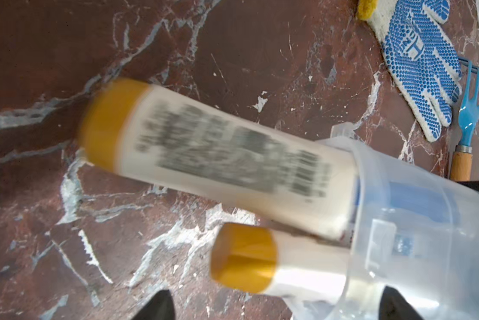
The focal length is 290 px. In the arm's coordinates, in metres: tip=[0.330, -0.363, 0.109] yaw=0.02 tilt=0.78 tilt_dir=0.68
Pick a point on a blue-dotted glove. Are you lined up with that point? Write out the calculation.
Blue-dotted glove: at (407, 15)
Where the gripper would land if lowered vertically: (175, 229)
Gap right in the image ~ 0.240 m
Gap up in the image ~ 0.168 m
Image right, in the arm's axes = (cos(yaw), sin(yaw)) = (cos(0.02), sin(0.02)) = (1.000, 0.020)
Image up, in the arm's axes = (-sin(yaw), cos(yaw)) = (-0.020, 1.000)
Move = gap right * image right + gap up * image up = 0.240 * (1.000, 0.020) + 0.168 * (-0.020, 1.000) = (0.237, 0.173) m
New position = tip + move = (0.330, -0.363) + (0.237, 0.173) = (0.567, -0.190) m
Distance to move = sqrt(0.237**2 + 0.173**2) = 0.293 m
Lined up (within 0.02 m)? 0.293 >= 0.02, so no
